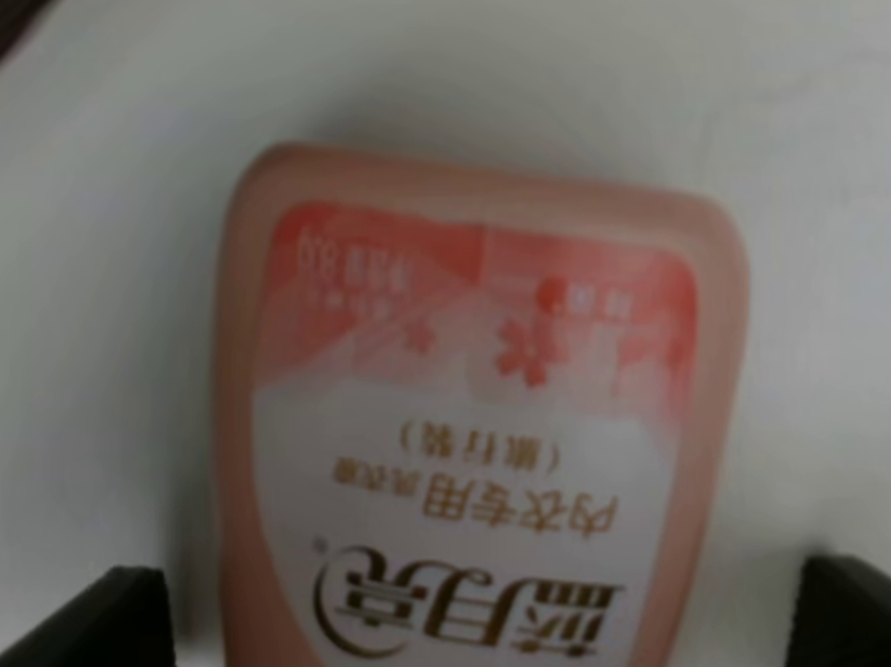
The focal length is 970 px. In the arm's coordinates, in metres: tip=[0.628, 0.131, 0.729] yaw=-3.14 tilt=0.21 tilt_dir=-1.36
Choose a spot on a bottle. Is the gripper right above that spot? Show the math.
Bottle: at (478, 366)
Where the gripper would land: (478, 597)
Gap right in the image ≈ 0.001 m
Gap up in the image ≈ 0.036 m
Image right, in the arm's axes = (cos(yaw), sin(yaw)) = (cos(-3.14), sin(-3.14)) = (-1.000, -0.002)
Image up, in the arm's axes = (-sin(yaw), cos(yaw)) = (0.002, -1.000)
Move = gap right · image right + gap up · image up = 0.001 · (-1.000, -0.002) + 0.036 · (0.002, -1.000) = (-0.001, -0.036) m
New position = tip + move = (0.628, 0.131) + (-0.001, -0.036) = (0.627, 0.095) m
Distance to move = √((-0.001)² + (-0.036)²) = 0.036 m
Lined up (within 0.02 m)? 0.036 ≥ 0.02, so no
